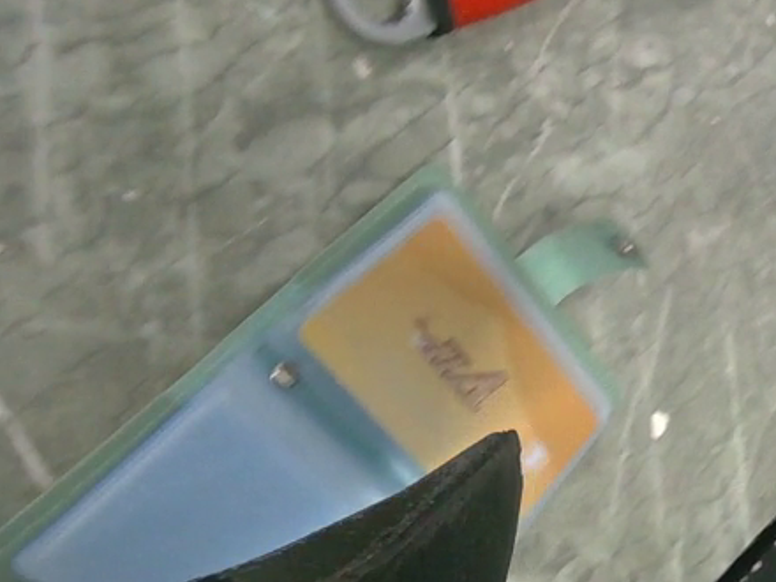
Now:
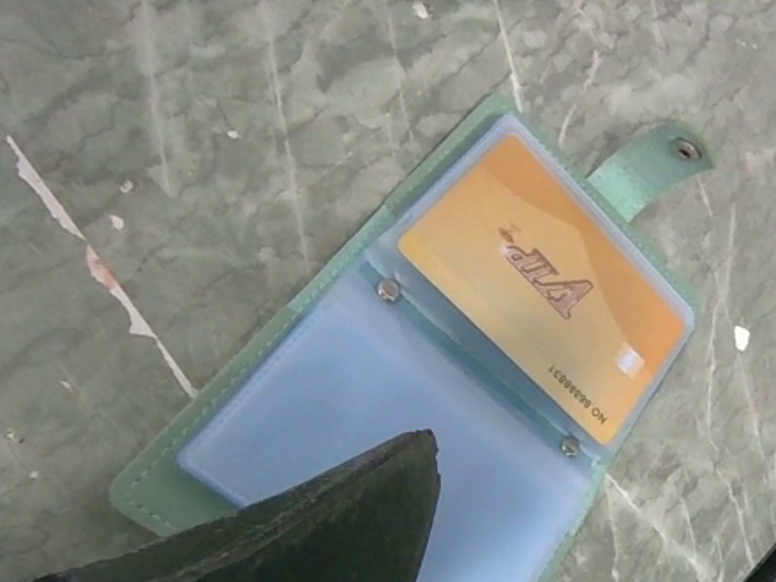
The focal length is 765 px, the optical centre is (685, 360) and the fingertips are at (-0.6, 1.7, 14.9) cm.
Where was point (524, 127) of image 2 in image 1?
[457, 206]
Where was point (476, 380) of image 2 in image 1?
[368, 475]
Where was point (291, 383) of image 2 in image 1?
[162, 478]
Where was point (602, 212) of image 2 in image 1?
[527, 299]
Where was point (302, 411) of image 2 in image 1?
[173, 508]
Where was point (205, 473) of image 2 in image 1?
[45, 580]
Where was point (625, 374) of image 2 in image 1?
[528, 471]
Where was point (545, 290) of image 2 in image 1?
[455, 382]
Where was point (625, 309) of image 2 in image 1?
[537, 403]
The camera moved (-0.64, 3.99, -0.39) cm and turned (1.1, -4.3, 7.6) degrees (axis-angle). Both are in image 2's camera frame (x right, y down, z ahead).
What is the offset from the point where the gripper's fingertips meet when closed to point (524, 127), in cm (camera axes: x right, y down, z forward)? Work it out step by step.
Match in image 1: (457, 206)
Lens distortion: small
Without the rotation = (457, 206) rotated by (-1.1, 4.3, -7.6) degrees = (502, 251)
Shift in y = 251 - 127 = 124 px
Pixels from centre = 251 - 360 = -109 px
Depth = (focal length * move down - pixels from centre * move ahead) / shift = (765 * 3.99 - (-109) * (-0.39)) / 124 = (3052.35 - 42.51) / 124 = 3009.84 / 124 = 24.3 cm
Right of the camera = (x - centre x) * depth / focal length = (524 - 685) * 24.3 / 765 = -5.1 cm
Down from the camera = (y - centre y) * depth / focal length = (127 - 360) * 24.3 / 765 = -7.4 cm
From the fingertips = (right, down, depth) - fingertips = (-5.1, -7.4, 24.3) - (-0.6, 1.7, 14.9) = (-4.5, -9.1, 9.4) cm
If I closed now, would that point be between the fingertips? no
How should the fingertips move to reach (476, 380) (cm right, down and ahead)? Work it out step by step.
Match in image 1: (368, 475)
Lens distortion: small
Without the rotation = (368, 475) rotated by (-1.1, 4.3, -7.6) degrees = (451, 523)
Shift in y = 523 - 380 = 143 px
Pixels from centre = 523 - 360 = 163 px
Depth = (focal length * move down - pixels from centre * move ahead) / shift = (765 * 3.99 - 163 * (-0.39)) / 143 = (3052.35 - (-63.57)) / 143 = 3115.92 / 143 = 21.8 cm
Right of the camera = (x - centre x) * depth / focal length = (476 - 685) * 21.8 / 765 = -6.0 cm
Down from the camera = (y - centre y) * depth / focal length = (380 - 360) * 21.8 / 765 = 0.6 cm
From the fingertips = (right, down, depth) - fingertips = (-6.0, 0.6, 21.8) - (-0.6, 1.7, 14.9) = (-5.4, -1.1, 6.9) cm
If I closed now, would that point be between the fingertips? no
